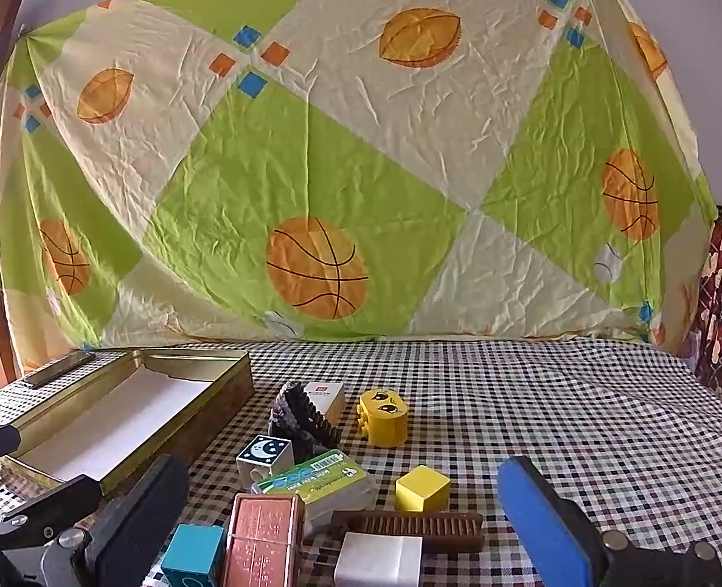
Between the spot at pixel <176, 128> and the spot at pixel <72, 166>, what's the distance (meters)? 0.261 meters
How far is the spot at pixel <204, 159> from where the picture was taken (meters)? 0.528 meters
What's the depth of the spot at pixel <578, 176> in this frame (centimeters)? 51.1 centimeters
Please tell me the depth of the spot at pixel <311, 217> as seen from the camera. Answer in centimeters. 54.3 centimeters
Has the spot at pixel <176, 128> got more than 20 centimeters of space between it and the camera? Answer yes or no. yes
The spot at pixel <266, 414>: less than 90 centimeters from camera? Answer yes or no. yes
